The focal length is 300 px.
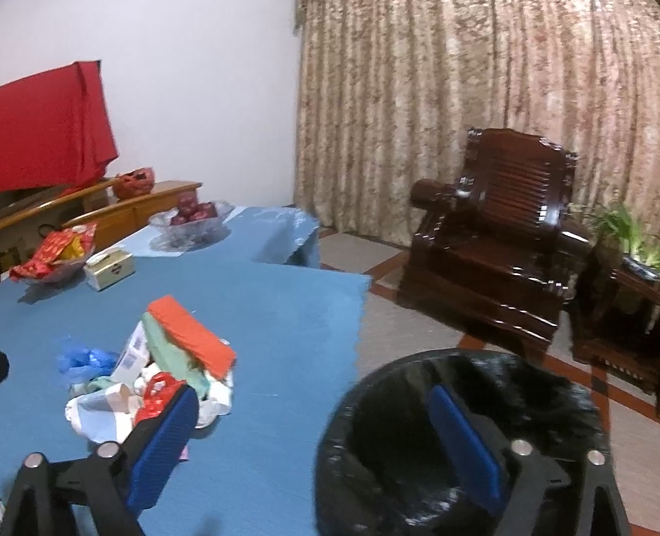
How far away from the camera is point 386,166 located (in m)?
2.25

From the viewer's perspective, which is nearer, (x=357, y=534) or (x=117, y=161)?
(x=357, y=534)

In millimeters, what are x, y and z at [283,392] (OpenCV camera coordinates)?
(-57, 155, 353)

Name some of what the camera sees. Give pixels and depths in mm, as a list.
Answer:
- orange box [191, 340]: 333 mm

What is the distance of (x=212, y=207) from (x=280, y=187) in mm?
1899

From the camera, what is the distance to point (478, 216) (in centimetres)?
164.7

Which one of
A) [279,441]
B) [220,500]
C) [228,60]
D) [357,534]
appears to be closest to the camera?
[357,534]

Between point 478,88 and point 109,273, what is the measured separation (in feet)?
7.08

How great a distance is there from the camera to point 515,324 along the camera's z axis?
1123mm

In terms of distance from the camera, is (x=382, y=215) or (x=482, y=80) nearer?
(x=482, y=80)

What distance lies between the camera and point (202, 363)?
0.33m

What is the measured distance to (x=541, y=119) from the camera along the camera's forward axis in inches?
54.10

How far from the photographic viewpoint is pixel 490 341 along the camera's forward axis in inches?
49.13

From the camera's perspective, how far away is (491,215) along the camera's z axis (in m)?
1.60

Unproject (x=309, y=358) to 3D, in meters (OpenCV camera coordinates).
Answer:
(-0.028, 0.128, 0.415)

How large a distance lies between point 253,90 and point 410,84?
121.4 centimetres

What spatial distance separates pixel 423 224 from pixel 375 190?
103.4 centimetres

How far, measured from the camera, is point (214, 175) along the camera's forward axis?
2.08 m
